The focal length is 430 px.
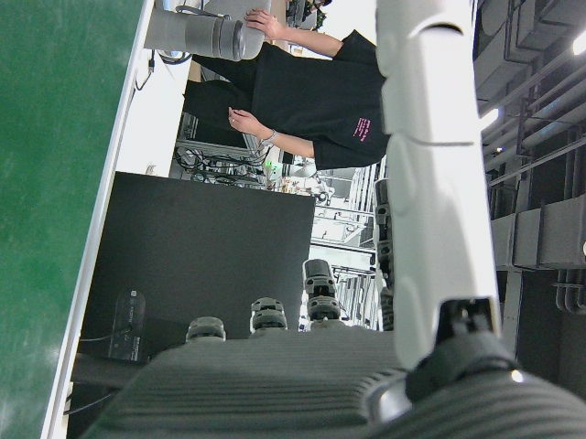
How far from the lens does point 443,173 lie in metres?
0.073

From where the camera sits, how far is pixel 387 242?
16.8 centimetres

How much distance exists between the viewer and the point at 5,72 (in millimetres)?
150

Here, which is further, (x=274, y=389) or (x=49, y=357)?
(x=49, y=357)

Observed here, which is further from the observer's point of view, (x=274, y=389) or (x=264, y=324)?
(x=264, y=324)

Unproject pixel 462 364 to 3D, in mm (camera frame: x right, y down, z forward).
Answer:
(25, 22, 64)

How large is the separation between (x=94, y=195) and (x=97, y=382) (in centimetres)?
38.4

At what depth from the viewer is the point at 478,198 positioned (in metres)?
0.072

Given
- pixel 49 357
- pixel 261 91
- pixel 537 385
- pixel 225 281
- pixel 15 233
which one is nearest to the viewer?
pixel 537 385

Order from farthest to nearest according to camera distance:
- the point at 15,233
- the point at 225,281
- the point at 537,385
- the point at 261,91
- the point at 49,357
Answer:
the point at 261,91 > the point at 225,281 > the point at 49,357 > the point at 15,233 > the point at 537,385

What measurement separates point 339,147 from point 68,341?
5.641 ft

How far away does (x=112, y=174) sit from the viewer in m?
0.261

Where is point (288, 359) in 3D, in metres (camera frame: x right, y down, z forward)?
(-0.001, 0.028, 0.086)

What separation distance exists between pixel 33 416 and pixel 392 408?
21.5cm

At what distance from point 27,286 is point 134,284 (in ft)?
1.484

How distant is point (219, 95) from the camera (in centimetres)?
187.3

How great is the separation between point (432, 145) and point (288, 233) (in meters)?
0.544

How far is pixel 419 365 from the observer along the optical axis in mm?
70

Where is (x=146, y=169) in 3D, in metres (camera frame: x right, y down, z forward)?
(-0.354, -0.127, 1.021)

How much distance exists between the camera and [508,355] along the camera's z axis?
0.066m

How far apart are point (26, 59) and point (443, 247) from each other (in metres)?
0.167

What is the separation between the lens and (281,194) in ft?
2.040

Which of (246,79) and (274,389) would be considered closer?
(274,389)
